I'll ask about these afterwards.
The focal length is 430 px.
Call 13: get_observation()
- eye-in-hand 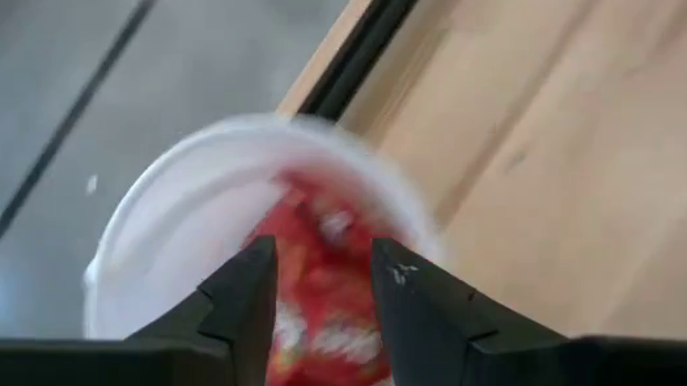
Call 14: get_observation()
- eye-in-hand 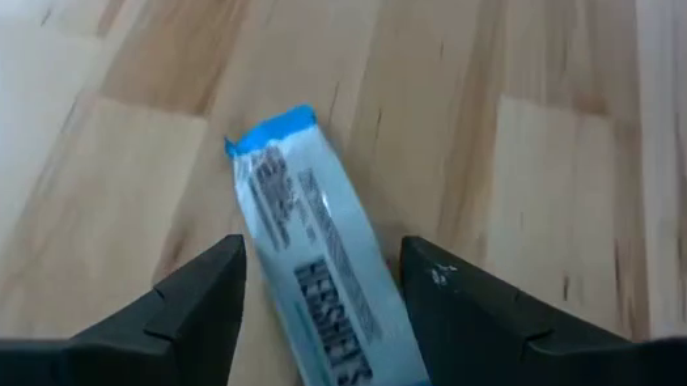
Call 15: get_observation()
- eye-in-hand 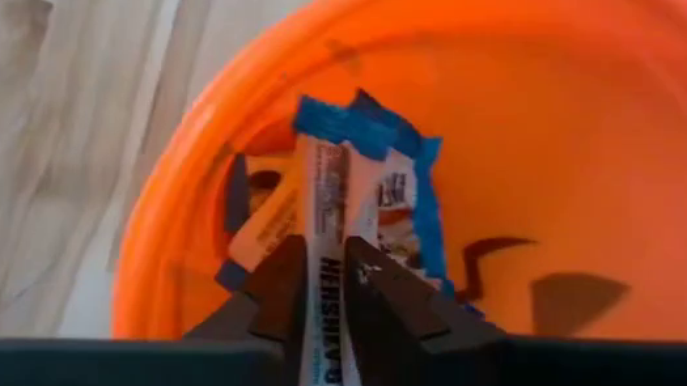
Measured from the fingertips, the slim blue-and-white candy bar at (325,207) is 0.020 metres away.
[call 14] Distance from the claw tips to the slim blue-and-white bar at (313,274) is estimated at 0.007 metres.
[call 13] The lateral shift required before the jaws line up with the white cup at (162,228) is 0.072 metres to the left.
